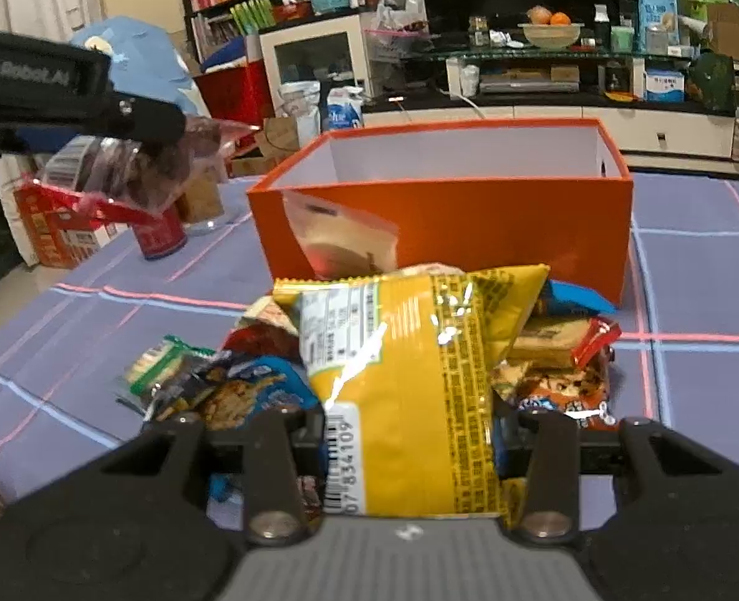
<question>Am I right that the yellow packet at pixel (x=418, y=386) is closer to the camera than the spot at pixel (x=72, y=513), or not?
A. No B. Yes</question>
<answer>A.</answer>
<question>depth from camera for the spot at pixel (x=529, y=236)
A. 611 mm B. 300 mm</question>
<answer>B.</answer>
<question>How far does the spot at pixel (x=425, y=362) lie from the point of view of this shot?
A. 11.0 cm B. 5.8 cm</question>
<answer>A.</answer>
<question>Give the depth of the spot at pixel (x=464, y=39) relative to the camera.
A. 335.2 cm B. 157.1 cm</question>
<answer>B.</answer>
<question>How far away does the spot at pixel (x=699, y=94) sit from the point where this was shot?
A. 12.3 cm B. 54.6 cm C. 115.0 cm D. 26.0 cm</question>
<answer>C.</answer>
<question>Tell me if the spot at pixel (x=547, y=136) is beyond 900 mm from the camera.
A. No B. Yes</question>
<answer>A.</answer>
